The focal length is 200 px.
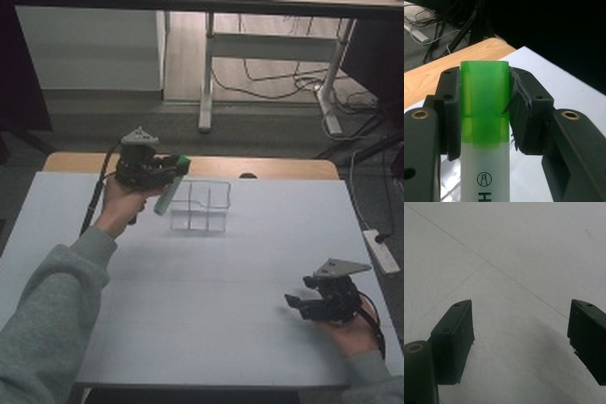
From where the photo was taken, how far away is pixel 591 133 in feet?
0.234

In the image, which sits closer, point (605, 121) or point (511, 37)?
point (605, 121)

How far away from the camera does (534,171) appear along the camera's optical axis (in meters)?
0.309

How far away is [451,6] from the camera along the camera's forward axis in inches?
65.56

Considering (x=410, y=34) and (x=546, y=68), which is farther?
(x=410, y=34)

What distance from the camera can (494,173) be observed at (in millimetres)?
96

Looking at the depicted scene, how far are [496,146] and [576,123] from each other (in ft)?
0.121

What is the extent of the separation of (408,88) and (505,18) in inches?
45.45

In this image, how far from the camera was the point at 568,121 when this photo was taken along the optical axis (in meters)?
0.075

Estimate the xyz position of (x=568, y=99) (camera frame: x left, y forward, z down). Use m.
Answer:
(-0.129, 0.454, -0.003)

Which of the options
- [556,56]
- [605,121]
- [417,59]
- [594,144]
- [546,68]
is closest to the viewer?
[594,144]

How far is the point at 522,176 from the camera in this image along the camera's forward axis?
0.298m

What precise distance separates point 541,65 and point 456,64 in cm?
20.8

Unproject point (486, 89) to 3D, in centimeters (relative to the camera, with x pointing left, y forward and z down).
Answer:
(0.9, 9.6, -0.6)

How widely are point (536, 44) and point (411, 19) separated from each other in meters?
1.197

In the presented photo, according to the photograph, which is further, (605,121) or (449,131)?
(605,121)

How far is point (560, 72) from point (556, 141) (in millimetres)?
467

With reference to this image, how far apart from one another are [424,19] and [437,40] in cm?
39.7

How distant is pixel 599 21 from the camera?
104.3cm

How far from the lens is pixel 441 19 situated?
5.724 feet

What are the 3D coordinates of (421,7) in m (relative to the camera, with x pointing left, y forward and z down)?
(0.845, 1.951, -0.946)

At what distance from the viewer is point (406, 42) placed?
1.501 meters

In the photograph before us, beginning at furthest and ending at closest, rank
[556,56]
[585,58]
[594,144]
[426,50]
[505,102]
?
[426,50] > [556,56] > [585,58] > [505,102] > [594,144]
